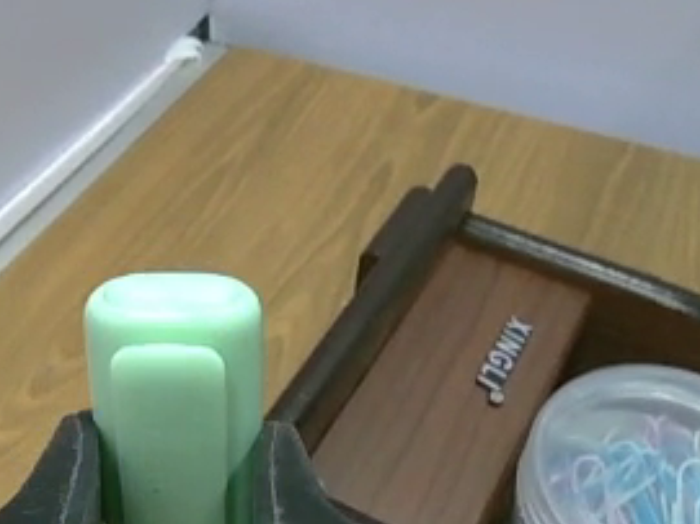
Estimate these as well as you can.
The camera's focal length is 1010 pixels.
In this image, the depth of the spot at pixel (440, 96) is roughly 57.7 centimetres.
The photo places the spot at pixel (647, 228) at a depth of 49.4 centimetres.
Measured from the camera, the closer of the spot at pixel (587, 393) and the spot at pixel (342, 117) is the spot at pixel (587, 393).
The nearer to the camera, of the spot at pixel (288, 349) and the spot at pixel (507, 280), is the spot at pixel (507, 280).
The vector from the spot at pixel (288, 349) to the spot at pixel (14, 11) has a length of 21.1 centimetres.
